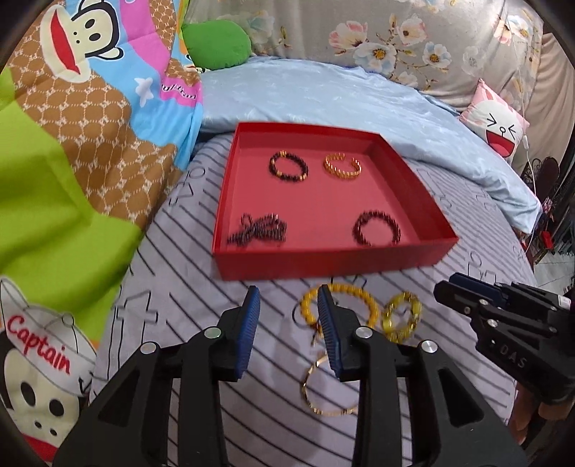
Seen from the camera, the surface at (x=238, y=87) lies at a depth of 47.0 centimetres.
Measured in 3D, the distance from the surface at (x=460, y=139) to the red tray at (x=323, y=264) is 73.4 centimetres.
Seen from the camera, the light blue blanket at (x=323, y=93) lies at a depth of 50.0 centimetres.
